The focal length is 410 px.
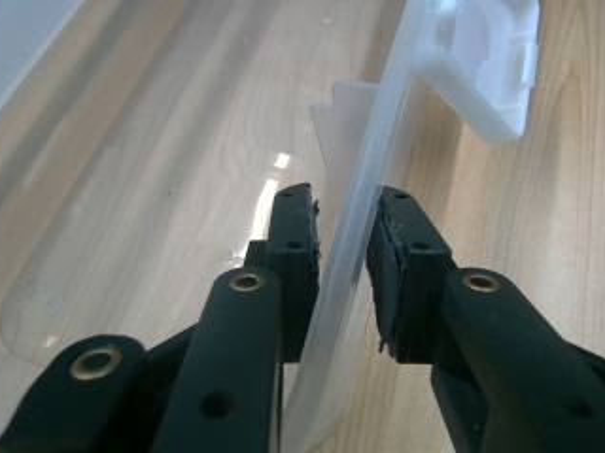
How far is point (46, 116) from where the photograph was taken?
10.19 inches

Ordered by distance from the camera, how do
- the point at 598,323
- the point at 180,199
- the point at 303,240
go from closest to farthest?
the point at 303,240 → the point at 598,323 → the point at 180,199

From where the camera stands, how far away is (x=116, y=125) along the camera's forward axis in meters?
0.245

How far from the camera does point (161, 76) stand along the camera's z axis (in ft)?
0.845

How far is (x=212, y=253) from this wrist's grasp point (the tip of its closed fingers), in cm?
10.2

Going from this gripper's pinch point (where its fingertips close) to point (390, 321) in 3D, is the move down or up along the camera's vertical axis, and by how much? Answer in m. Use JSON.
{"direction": "down", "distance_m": 0.018}

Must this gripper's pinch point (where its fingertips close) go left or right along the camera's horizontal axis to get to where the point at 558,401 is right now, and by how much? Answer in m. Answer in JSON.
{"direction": "right", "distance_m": 0.019}

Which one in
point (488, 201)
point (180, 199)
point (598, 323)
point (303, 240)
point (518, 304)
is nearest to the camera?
point (518, 304)

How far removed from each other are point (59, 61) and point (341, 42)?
0.192 m

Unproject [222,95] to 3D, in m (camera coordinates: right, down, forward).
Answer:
(-0.047, -0.077, 0.241)

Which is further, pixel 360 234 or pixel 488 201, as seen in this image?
pixel 488 201

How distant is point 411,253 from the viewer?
77 mm

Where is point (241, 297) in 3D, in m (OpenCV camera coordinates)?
(-0.011, 0.013, 0.074)

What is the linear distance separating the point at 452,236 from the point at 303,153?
0.085 m

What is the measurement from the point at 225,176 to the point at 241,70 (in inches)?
2.98

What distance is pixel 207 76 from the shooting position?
251 mm

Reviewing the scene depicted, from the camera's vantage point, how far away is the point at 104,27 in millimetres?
290

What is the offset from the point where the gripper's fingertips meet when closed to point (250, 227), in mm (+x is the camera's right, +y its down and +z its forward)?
(-37, -2, 87)

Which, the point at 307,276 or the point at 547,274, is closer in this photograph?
the point at 307,276

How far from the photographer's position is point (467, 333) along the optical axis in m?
0.065

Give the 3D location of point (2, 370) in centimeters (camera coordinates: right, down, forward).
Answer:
(-13.7, 6.6, 18.9)

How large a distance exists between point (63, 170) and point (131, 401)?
0.217 m

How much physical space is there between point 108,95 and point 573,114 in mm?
262

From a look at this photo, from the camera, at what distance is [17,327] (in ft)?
0.648

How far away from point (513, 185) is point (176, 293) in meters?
0.161

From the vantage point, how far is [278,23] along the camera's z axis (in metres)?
0.261

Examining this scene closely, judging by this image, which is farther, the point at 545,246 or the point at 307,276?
the point at 545,246
